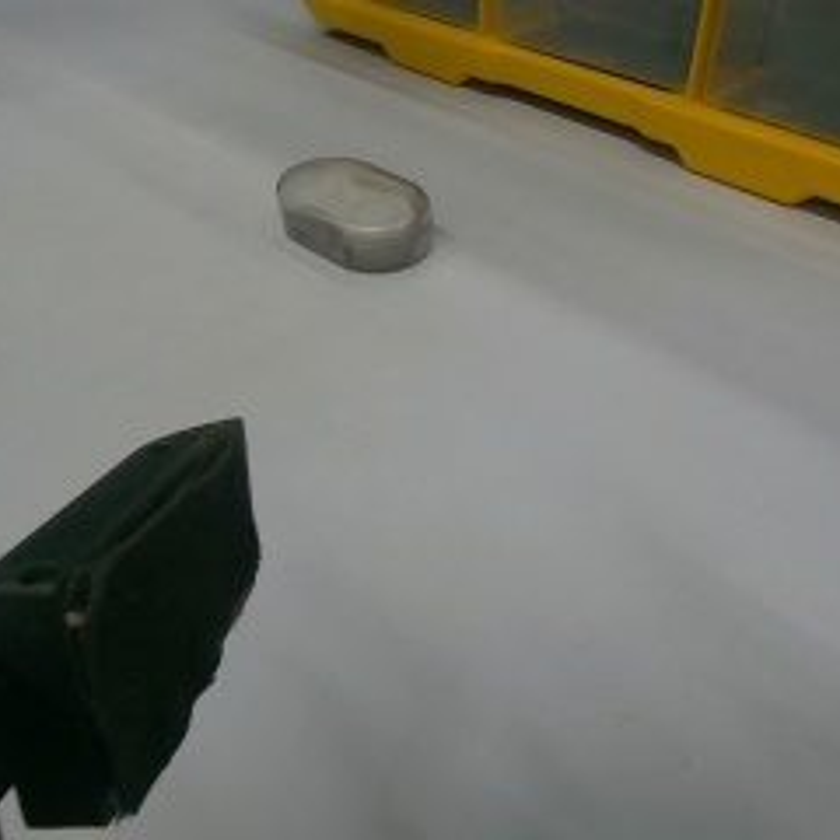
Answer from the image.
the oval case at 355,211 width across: 5.7cm.
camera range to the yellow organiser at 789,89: 30.5cm.
